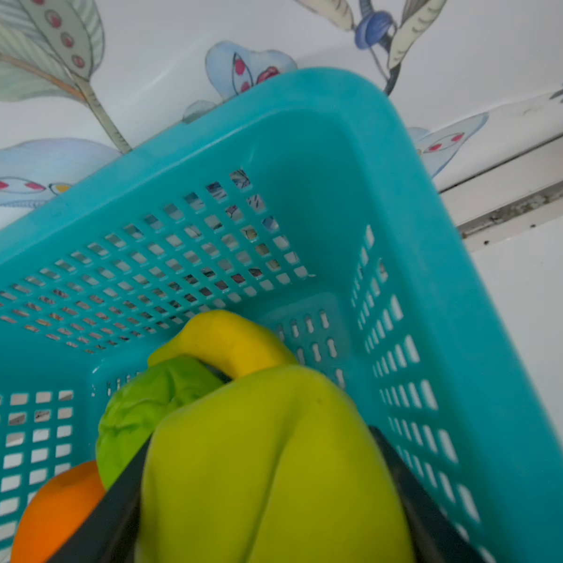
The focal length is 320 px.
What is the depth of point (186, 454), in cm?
7.1
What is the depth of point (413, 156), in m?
0.081
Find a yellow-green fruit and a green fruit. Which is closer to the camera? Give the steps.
Yellow-green fruit: pixel (269, 483), depth ≈ 6.8 cm
Green fruit: pixel (178, 380), depth ≈ 14.3 cm
Depths: 6.8 < 14.3
Closer: yellow-green fruit
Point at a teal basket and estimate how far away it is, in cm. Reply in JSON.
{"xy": [275, 214], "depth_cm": 13.7}
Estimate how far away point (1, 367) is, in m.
0.184
